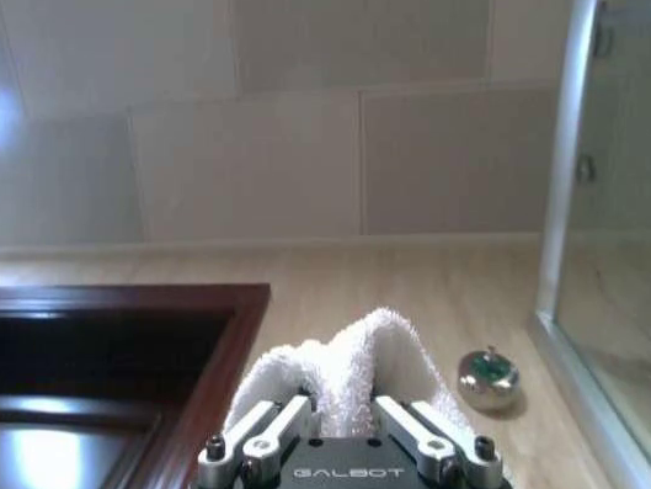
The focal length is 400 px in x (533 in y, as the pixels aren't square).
The point at (x=151, y=218) has a depth from the camera of one hundred nine centimetres.
From the viewpoint of this photo, the point at (x=163, y=36) is ninety-six centimetres away.
Seen from the camera, the point at (x=531, y=233) lies at a depth of ninety-eight centimetres.
The distance from the camera to the point at (x=351, y=195) is one hundred one centimetres.
From the camera's viewpoint, the farther of the point at (x=323, y=243) and the point at (x=560, y=187) is the point at (x=323, y=243).
The point at (x=105, y=168) appears at a camera distance of one hundred six centimetres.
